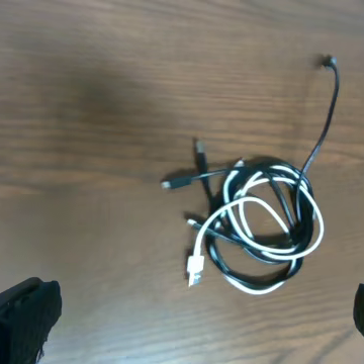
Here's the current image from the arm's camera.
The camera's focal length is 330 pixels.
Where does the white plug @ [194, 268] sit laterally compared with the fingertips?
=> That's 0.013 meters to the left.
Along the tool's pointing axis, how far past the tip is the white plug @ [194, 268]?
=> Approximately 0.165 meters.
